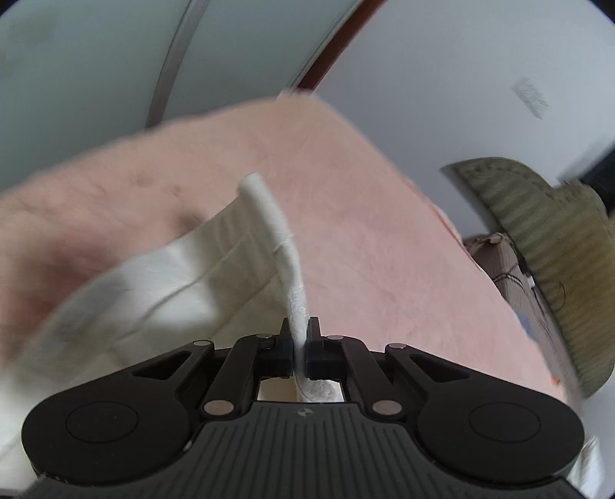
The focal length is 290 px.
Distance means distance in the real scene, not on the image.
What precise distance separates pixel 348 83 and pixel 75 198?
1.48 meters

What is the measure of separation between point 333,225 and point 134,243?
0.21m

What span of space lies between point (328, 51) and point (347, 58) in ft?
0.36

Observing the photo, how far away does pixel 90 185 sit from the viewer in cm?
19.3

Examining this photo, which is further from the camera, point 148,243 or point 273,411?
point 148,243

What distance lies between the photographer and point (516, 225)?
3.861 feet

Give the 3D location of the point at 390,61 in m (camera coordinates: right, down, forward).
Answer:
(0.438, -0.976, 1.139)

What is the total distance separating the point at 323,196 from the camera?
1.124 feet

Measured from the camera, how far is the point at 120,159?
0.731ft

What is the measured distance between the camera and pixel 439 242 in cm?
46.8

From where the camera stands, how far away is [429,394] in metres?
0.06

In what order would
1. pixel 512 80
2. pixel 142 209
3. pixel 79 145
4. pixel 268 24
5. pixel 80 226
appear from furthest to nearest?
pixel 512 80 > pixel 268 24 > pixel 79 145 > pixel 142 209 > pixel 80 226

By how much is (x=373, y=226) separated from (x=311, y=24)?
107.8 cm

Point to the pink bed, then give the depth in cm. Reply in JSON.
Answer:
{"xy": [384, 230], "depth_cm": 38.2}

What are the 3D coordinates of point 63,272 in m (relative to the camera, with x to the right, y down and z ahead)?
(-0.169, 0.010, 0.151)

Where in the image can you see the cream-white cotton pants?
(269, 219)

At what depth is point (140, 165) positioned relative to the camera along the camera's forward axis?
22.9 centimetres

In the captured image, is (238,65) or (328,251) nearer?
(328,251)

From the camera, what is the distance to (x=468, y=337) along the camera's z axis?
38.0 cm
